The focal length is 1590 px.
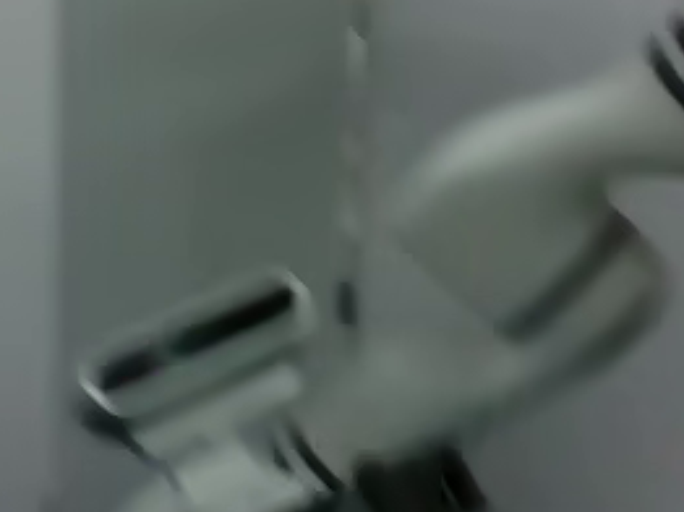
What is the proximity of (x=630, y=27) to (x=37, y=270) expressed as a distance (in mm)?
703

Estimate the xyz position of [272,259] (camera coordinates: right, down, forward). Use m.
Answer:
(-0.059, 0.003, 1.368)

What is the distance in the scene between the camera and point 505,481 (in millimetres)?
1464

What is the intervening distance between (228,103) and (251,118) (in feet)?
0.079

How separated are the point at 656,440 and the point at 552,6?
16.24 inches

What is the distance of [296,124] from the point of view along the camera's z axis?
1.350 meters

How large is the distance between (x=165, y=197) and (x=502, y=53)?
31.3 centimetres

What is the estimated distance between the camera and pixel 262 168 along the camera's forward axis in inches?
53.14

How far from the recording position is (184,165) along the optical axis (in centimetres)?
133.6

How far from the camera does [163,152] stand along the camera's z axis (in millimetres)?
1332

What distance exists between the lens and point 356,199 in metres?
1.395

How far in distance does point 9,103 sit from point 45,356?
14.9 cm

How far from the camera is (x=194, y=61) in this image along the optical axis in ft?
4.353

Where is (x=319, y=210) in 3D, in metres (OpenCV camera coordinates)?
(-0.019, -0.039, 1.368)

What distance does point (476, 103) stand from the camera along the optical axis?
54.57 inches

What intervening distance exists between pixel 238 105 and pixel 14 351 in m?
0.494

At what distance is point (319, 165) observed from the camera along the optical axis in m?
1.364

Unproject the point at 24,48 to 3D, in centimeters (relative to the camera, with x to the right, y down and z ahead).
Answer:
(-17.1, -11.3, 84.7)
